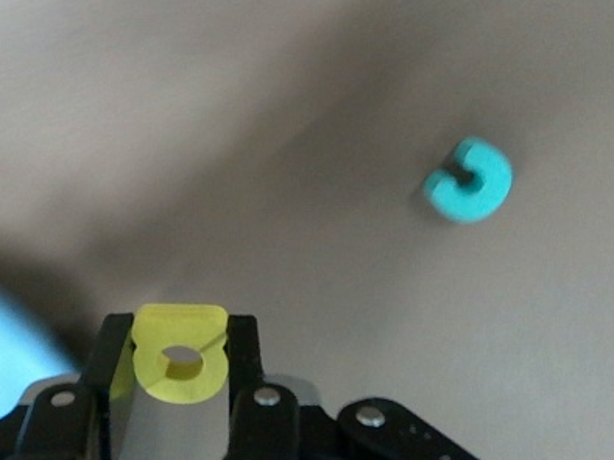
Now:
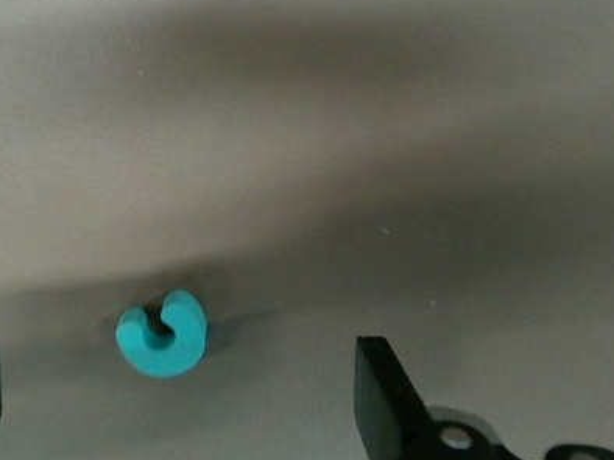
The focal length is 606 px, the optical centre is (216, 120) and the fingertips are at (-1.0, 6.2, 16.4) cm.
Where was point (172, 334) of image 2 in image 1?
[475, 178]
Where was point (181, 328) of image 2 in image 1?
[487, 165]
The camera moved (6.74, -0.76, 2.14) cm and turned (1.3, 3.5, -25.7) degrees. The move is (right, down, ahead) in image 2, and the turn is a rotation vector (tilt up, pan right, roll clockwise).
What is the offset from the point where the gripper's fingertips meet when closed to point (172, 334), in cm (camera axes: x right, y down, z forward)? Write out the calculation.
In image 1: (475, 178)
Lens distortion: small
With the camera's turn undone = (475, 178) rotated by (-1.3, -3.5, 25.7) degrees = (382, 287)
Parallax in x = 382 - 172 = 210 px
Pixels from centre = 382 - 216 = 166 px
Depth = (focal length * move right - pixels from centre * move ahead) / parallax = (606 * 6.74 - 166 * 2.14) / 210 = (4084.44 - 355.24) / 210 = 3729.2 / 210 = 17.8 cm
Right of the camera = (x - centre x) * depth / focal length = (172 - 216) * 17.8 / 606 = -1.3 cm
Down from the camera = (y - centre y) * depth / focal length = (334 - 120) * 17.8 / 606 = 6.3 cm
Offset = (right, down, depth) - fingertips = (-1.3, 6.3, 17.8) - (-1.0, 6.2, 16.4) = (-0.3, 0.1, 1.4) cm
Is that point where the fingertips would close? maybe
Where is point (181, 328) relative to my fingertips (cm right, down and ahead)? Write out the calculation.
In image 1: (487, 165)
Lens distortion: small
With the camera's turn undone = (487, 165) rotated by (-1.3, -3.5, 25.7) degrees = (398, 280)
Parallax in x = 398 - 181 = 217 px
Pixels from centre = 398 - 216 = 182 px
Depth = (focal length * move right - pixels from centre * move ahead) / parallax = (606 * 6.74 - 182 * 2.14) / 217 = (4084.44 - 389.48) / 217 = 3694.96 / 217 = 17.0 cm
Right of the camera = (x - centre x) * depth / focal length = (181 - 216) * 17.0 / 606 = -1.0 cm
Down from the camera = (y - centre y) * depth / focal length = (328 - 120) * 17.0 / 606 = 5.8 cm
Offset = (right, down, depth) - fingertips = (-1.0, 5.8, 17.0) - (-1.0, 6.2, 16.4) = (0.0, -0.4, 0.6) cm
Is that point where the fingertips would close? maybe
